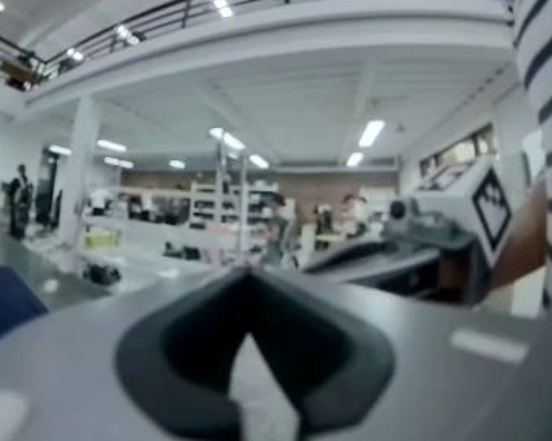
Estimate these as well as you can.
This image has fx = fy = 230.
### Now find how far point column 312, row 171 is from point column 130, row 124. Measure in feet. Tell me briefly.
Approximately 17 feet.

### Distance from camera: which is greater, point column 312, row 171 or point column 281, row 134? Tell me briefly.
Farther: point column 312, row 171

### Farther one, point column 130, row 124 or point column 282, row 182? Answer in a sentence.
I'd go with point column 282, row 182.

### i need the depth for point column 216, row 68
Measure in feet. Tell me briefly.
6 feet.

